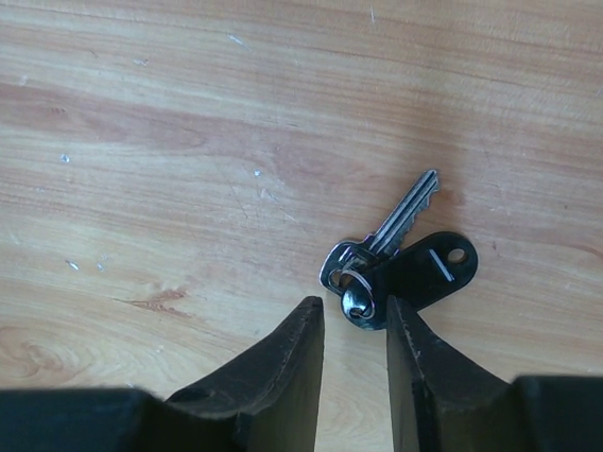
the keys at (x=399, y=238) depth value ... 0.15 m.
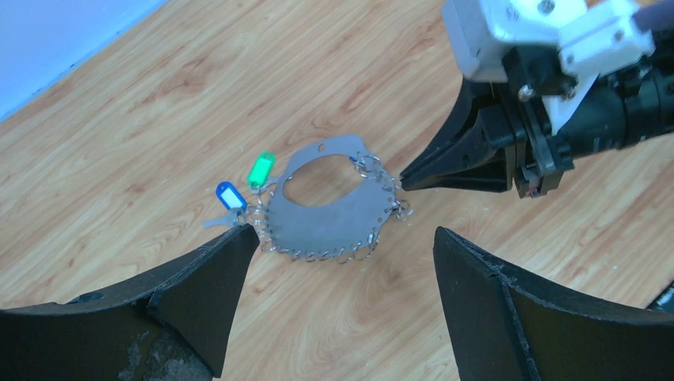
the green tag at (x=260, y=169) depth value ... 0.41 m.
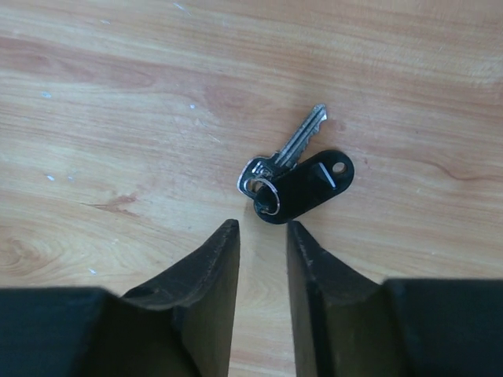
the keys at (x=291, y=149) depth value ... 0.15 m.
